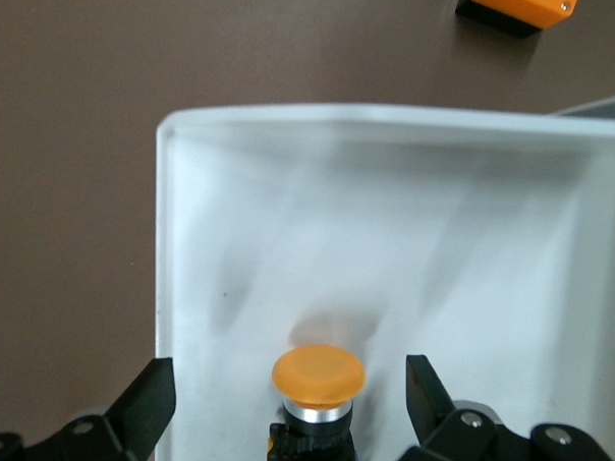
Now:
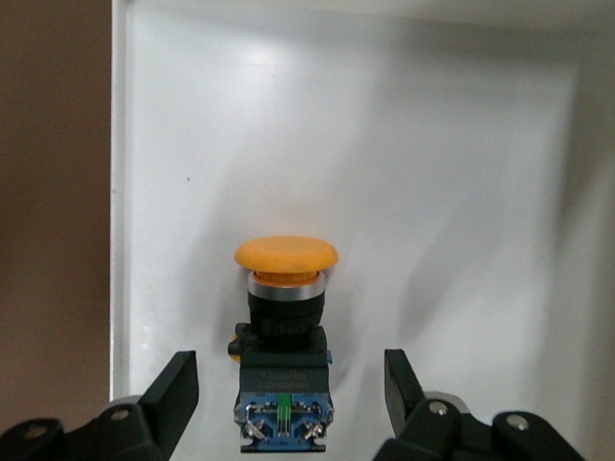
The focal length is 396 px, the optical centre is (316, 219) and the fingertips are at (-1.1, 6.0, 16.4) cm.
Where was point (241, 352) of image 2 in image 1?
out of view
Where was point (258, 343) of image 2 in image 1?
[294, 457]
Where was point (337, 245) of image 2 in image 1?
[361, 356]
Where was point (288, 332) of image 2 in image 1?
[321, 447]
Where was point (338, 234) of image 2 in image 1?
[362, 342]
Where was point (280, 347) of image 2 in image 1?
[314, 460]
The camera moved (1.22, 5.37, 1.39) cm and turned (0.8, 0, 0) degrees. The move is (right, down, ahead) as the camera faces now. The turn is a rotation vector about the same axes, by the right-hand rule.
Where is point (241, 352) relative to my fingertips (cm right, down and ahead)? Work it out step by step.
Match in image 1: out of view, so can't triangulate
Depth by eye ≈ 14.4 cm
Right of the camera = (x − centre x) × depth / focal length = (241 − 316) × 14.4 / 396 = -2.7 cm
Down from the camera = (y − centre y) × depth / focal length = (352 − 219) × 14.4 / 396 = 4.8 cm
Offset = (right, down, depth) − fingertips = (-2.7, 4.8, 14.4) − (-1.1, 6.0, 16.4) = (-1.6, -1.2, -2.0) cm
Is that point where the fingertips would close? maybe
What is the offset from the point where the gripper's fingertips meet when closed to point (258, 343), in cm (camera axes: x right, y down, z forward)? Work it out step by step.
Match in image 1: (294, 457)
Lens distortion: small
With the camera's turn undone = (294, 457) rotated by (-0.8, 0, 0) degrees = (294, 465)
Shift in y = 465 − 343 = 122 px
Pixels from centre = 465 − 219 = 246 px
Depth = (focal length × move down − pixels from centre × move ahead) / shift = (396 × 5.37 − 246 × 1.39) / 122 = (2126.52 − 341.94) / 122 = 1784.58 / 122 = 14.6 cm
Right of the camera = (x − centre x) × depth / focal length = (258 − 316) × 14.6 / 396 = -2.1 cm
Down from the camera = (y − centre y) × depth / focal length = (343 − 219) × 14.6 / 396 = 4.6 cm
Offset = (right, down, depth) − fingertips = (-2.1, 4.6, 14.6) − (-1.1, 6.0, 16.4) = (-1.0, -1.4, -1.8) cm
Is that point where the fingertips would close? maybe
